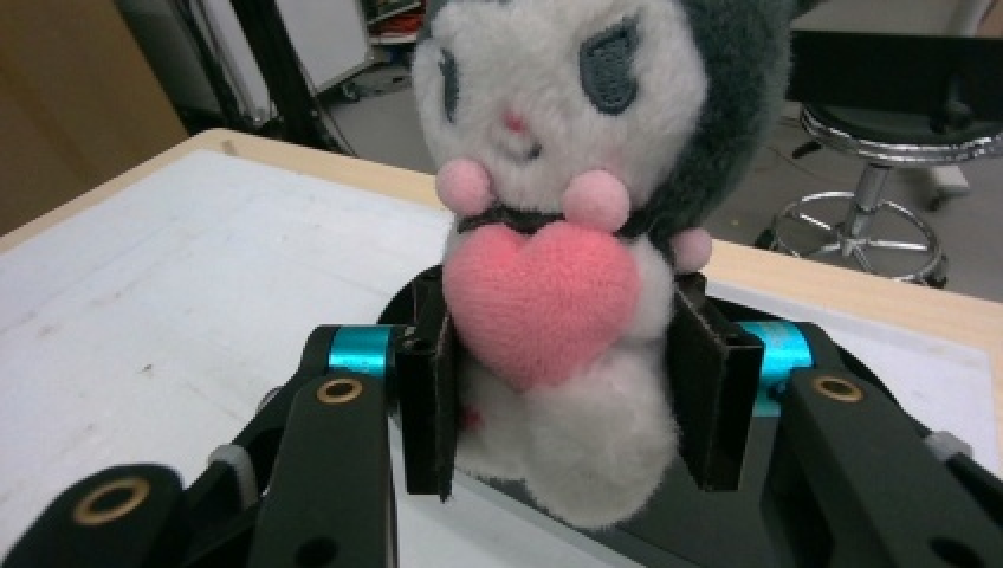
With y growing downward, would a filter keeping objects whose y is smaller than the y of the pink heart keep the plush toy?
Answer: Yes
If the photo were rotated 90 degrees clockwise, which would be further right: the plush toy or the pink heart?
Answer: The plush toy
